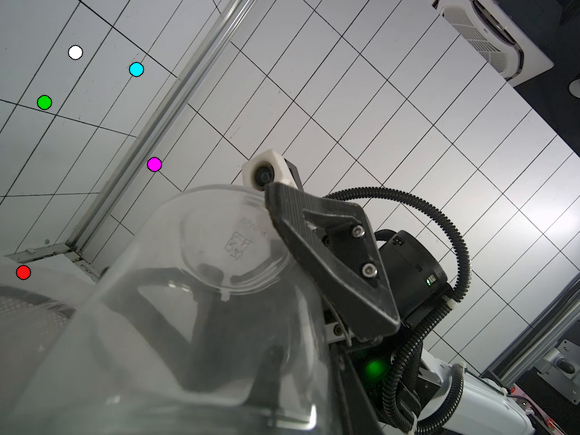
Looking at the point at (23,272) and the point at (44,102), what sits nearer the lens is the point at (23,272).
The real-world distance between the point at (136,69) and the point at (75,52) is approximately 10.4 centimetres.
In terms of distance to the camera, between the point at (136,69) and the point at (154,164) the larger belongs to the point at (154,164).
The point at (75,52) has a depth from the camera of 37.1 centimetres.
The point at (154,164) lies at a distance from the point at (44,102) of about 23.5 centimetres.
